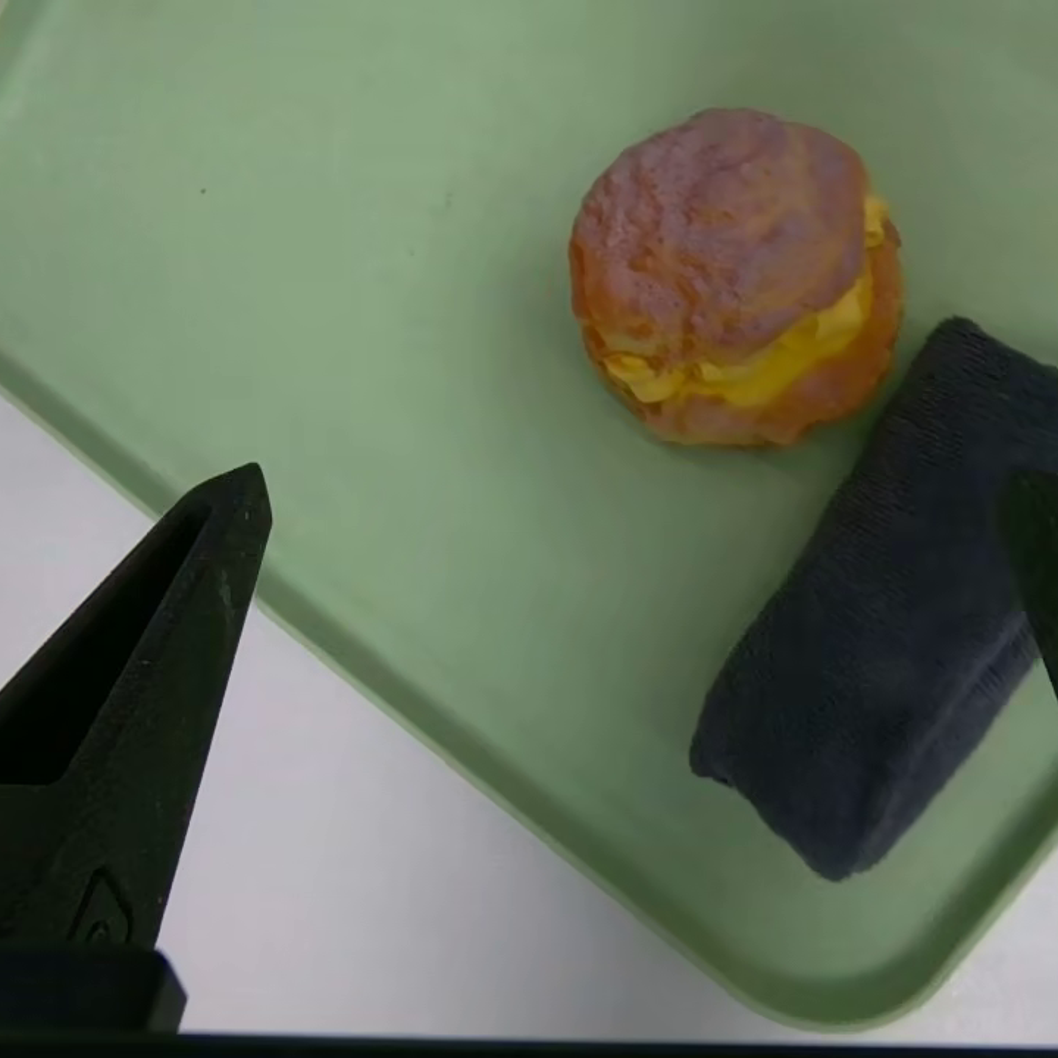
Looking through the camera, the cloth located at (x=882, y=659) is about 19.6 centimeters away.
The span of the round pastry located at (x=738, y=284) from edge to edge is 7.2 centimeters.
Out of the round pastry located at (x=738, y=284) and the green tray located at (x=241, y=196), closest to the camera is the round pastry.
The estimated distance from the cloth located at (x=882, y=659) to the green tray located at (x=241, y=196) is 22.4 centimeters.
